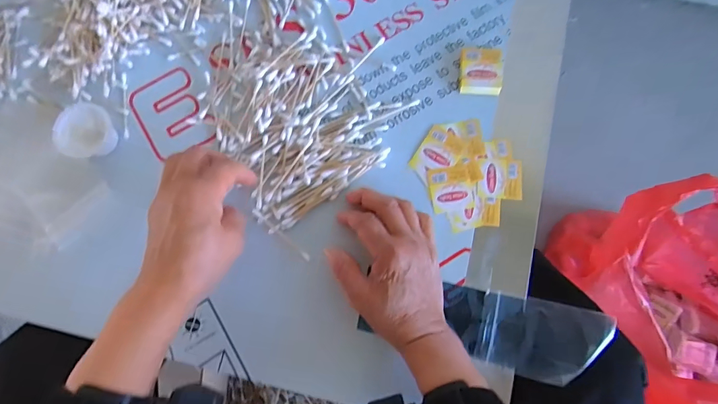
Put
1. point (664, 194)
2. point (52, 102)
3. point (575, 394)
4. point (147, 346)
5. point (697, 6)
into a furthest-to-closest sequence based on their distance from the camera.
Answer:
point (697, 6), point (664, 194), point (52, 102), point (575, 394), point (147, 346)

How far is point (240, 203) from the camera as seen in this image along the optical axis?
15.08 inches

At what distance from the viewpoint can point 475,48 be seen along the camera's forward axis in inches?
16.06

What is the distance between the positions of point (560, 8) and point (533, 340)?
34.9 cm

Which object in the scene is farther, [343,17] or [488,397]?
[343,17]

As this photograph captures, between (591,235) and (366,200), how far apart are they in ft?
1.82

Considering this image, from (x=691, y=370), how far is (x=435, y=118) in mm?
689

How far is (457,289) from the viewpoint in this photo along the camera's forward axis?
1.223 feet

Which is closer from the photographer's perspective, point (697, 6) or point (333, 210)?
point (333, 210)

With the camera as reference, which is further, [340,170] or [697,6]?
[697,6]

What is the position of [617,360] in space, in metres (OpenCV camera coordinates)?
(0.218, 0.133, 0.335)

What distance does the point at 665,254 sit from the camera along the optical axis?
0.70 m

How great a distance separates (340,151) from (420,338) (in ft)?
0.62

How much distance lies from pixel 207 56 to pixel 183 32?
0.04m

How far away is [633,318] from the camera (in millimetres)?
601

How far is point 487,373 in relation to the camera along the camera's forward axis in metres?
0.35

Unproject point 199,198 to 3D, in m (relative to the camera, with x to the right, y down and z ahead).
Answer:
(-0.115, -0.003, 0.287)

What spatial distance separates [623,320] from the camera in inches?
24.19

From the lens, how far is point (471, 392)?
0.28m

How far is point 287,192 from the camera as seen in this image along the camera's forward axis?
38.3 centimetres

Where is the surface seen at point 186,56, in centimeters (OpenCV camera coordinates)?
(-18.2, -15.4, 42.1)

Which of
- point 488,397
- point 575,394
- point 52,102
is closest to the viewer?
point 488,397
